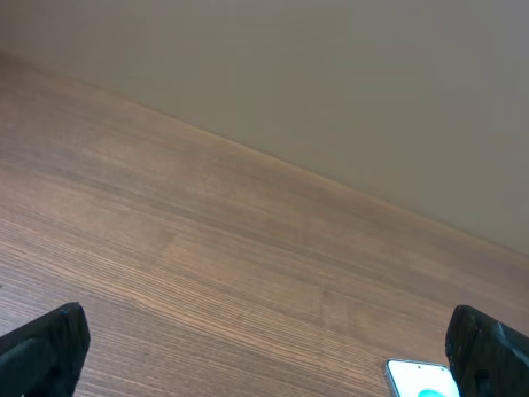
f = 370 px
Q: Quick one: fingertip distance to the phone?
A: I'd put it at 291 mm.
